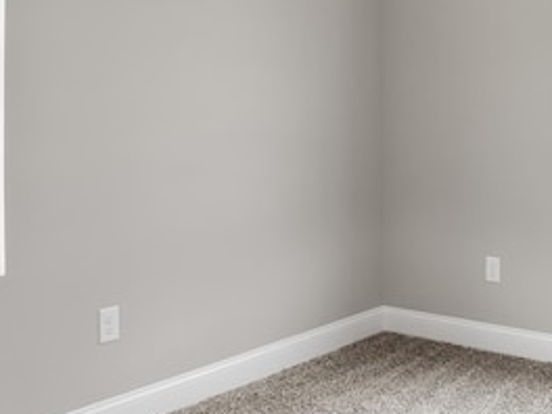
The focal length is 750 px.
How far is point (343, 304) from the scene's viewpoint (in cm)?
403

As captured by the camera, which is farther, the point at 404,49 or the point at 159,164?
the point at 404,49

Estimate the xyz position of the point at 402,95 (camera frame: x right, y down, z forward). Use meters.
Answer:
(0.69, -0.61, 4.05)

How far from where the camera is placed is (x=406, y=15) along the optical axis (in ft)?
13.0

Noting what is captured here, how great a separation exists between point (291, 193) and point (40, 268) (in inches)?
48.8

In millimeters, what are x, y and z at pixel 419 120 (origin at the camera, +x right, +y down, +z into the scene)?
(769, -465, 3986)

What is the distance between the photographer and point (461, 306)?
3902 millimetres

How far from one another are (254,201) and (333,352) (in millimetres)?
934

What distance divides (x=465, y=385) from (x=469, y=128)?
127cm

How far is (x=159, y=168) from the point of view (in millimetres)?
3175

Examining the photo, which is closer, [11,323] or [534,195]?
[11,323]

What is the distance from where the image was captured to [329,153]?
387 centimetres

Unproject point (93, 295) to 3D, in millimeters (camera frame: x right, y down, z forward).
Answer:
(-648, 314, 3026)

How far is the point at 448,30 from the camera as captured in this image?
149 inches

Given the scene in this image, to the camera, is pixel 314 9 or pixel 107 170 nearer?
pixel 107 170

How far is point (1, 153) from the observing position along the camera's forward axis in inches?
108

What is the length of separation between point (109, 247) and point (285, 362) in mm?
1104

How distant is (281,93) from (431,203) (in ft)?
3.39

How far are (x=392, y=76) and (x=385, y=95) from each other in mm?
114

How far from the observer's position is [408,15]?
3964mm

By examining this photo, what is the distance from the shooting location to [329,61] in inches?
151
